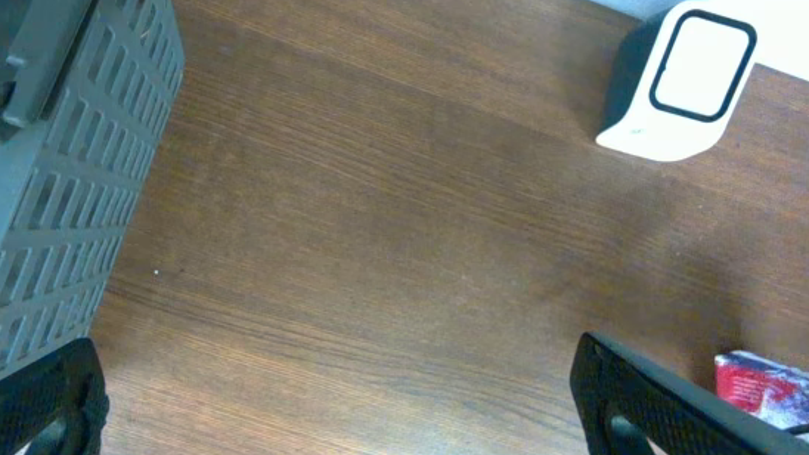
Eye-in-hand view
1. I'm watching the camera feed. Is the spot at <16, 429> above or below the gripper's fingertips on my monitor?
below
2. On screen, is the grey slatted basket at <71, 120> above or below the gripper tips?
above
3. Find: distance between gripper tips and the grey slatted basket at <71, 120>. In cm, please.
17.7 cm
